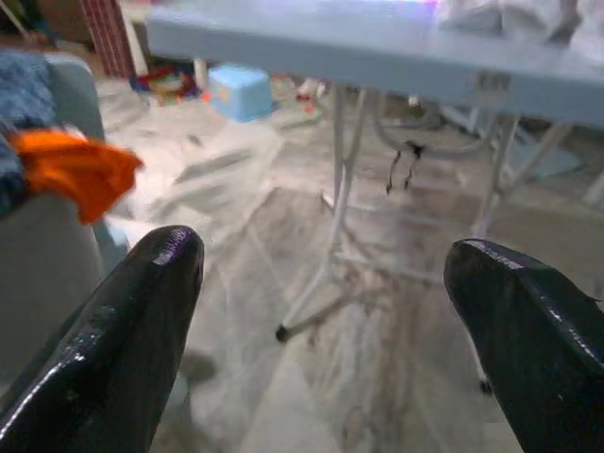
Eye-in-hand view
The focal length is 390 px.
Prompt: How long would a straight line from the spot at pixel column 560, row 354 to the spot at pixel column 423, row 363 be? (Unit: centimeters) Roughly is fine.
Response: 93 cm

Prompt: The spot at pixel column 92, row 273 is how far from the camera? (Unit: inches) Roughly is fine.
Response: 23 in

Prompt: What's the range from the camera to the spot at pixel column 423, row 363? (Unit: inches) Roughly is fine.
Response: 36 in

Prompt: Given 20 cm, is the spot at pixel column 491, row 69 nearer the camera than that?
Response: no

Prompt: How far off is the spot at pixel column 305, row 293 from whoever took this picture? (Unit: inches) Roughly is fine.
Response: 38 in

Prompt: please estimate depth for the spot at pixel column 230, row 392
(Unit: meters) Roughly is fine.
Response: 0.85 m

